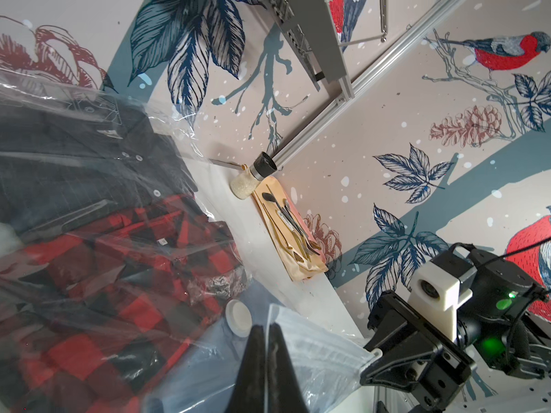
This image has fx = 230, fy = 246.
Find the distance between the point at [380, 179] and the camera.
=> 0.821 m
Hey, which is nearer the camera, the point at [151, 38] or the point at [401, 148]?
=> the point at [151, 38]
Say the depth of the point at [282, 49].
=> 0.558 m
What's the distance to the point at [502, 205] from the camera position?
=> 0.691 m
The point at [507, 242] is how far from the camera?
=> 0.689 m
